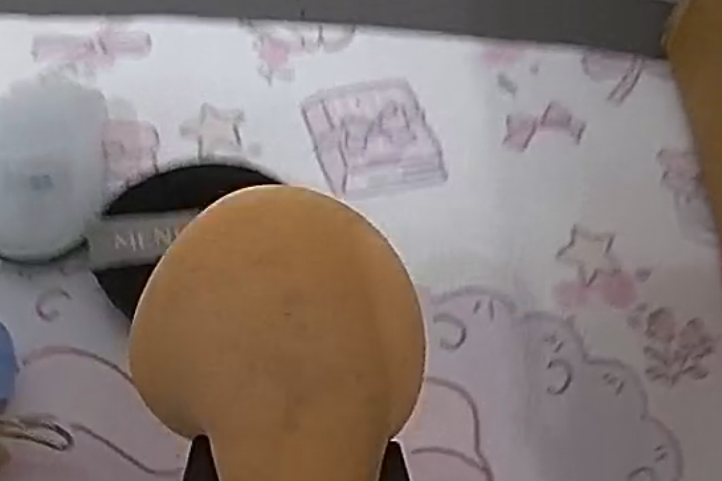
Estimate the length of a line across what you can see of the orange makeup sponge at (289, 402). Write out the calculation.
True size ≈ 3.5 cm
Edge pixels: (208, 442), (425, 336)
Apparent size = √((425 − 208)² + (442 − 336)²) = 242 px
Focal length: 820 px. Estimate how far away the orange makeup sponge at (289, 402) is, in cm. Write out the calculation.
Depth = focal length × true size ÷ apparent size = 820 × 3.5 ÷ 242 = 11.9 cm
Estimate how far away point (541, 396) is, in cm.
19.8
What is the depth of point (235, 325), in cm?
11.2
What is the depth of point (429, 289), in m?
0.215
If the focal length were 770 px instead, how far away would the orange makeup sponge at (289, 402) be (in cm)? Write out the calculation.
Depth = focal length × true size ÷ apparent size = 770 × 3.5 ÷ 242 = 11.1 cm
